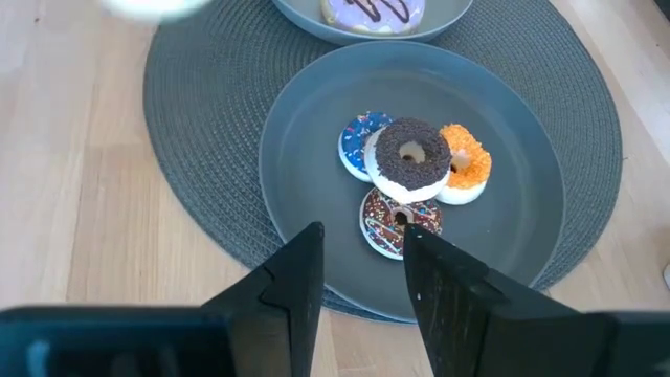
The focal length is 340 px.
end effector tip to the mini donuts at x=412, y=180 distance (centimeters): 9
